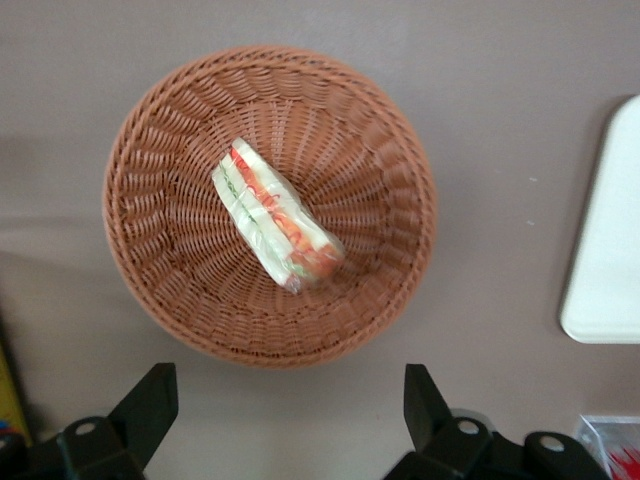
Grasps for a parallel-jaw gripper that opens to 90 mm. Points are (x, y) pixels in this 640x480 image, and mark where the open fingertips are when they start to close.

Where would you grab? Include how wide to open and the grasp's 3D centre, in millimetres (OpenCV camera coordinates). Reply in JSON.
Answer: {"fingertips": [[273, 290], [312, 189]], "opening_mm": 86, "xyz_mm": [-23, -2, 295]}

